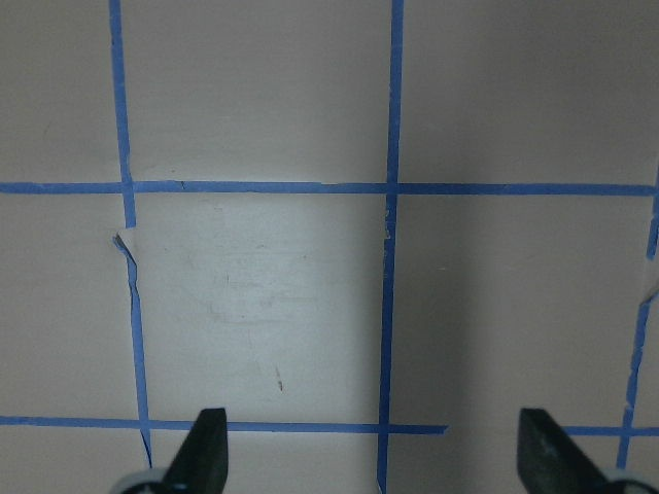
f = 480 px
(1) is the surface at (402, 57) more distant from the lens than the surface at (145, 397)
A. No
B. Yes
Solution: A. No
